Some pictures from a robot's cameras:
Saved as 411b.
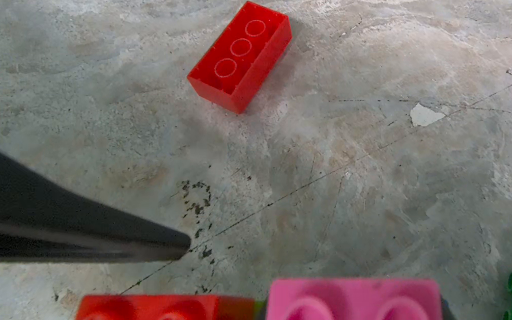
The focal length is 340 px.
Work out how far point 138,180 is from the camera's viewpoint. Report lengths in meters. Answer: 0.213 metres.
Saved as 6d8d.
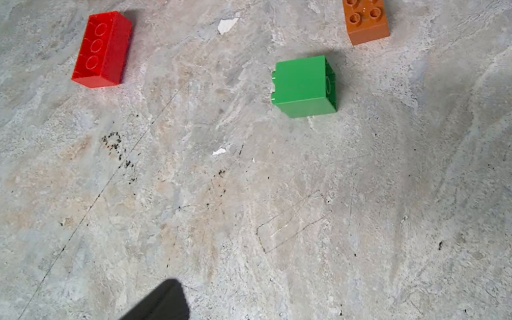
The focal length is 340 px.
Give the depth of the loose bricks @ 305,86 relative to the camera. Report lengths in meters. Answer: 0.244 metres.
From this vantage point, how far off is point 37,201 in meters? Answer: 0.358 metres.
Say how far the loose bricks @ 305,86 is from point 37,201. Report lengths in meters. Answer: 0.254 metres.
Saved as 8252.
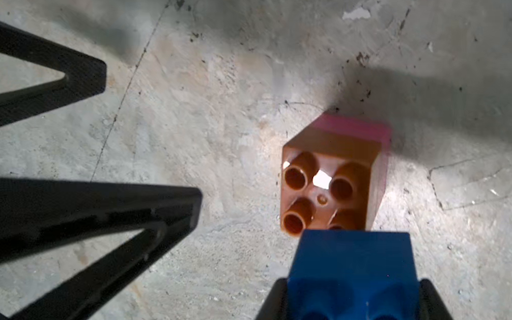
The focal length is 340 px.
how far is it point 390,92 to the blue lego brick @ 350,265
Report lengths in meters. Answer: 0.073 metres.
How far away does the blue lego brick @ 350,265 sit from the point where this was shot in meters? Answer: 0.087 metres.
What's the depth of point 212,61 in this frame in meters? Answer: 0.170 metres.
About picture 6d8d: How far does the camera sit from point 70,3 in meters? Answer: 0.411 metres.
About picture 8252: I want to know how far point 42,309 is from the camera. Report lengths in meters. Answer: 0.117 metres.
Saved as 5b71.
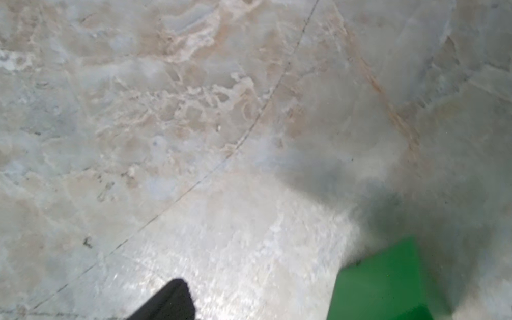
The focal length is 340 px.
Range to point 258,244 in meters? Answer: 0.144 metres.
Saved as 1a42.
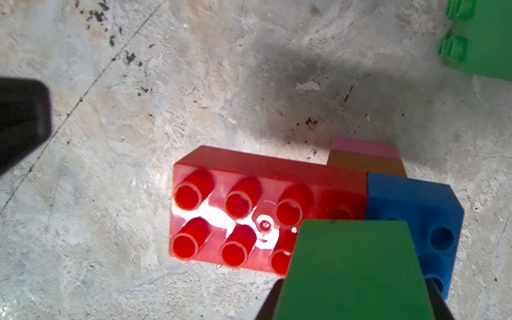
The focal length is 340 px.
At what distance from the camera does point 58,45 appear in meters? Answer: 0.187 metres.
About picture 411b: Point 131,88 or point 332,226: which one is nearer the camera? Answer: Point 332,226.
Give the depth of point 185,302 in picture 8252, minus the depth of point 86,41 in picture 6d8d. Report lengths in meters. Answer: -0.117 metres.
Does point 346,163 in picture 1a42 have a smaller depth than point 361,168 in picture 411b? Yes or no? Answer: Yes.
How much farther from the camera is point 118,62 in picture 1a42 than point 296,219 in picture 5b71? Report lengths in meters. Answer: 0.045 metres.
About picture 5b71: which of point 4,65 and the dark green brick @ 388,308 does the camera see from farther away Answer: Point 4,65.
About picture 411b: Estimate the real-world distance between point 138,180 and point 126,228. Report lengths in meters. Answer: 0.111 metres.
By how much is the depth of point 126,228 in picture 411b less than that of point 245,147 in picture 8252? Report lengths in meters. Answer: 0.072 metres.
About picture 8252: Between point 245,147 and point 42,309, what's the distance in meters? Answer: 0.089 metres.
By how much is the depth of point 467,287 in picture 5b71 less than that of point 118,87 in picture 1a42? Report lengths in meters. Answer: 0.066 metres.
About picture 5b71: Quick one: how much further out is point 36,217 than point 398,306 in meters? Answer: 0.081 metres.
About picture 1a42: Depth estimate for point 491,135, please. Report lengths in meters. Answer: 0.142 metres.
